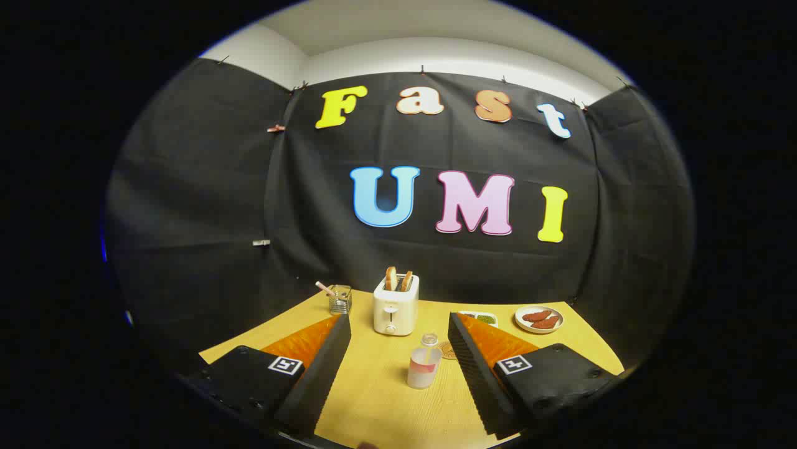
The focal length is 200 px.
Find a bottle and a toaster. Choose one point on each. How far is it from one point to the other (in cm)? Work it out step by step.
Bottle: at (427, 354), depth ≈ 30.4 cm
Toaster: at (394, 303), depth ≈ 51.4 cm
Offset in the image plane ≈ 7.6 cm
Depth offset = 51.4 − 30.4 = 21.0 cm
Straight-line distance = √(offset in the image plane² + depth offset²) = √(7.6² + 21.0²) = 22.3 cm
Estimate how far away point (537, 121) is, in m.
0.79
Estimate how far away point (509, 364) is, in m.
0.06
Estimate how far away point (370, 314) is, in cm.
68.1
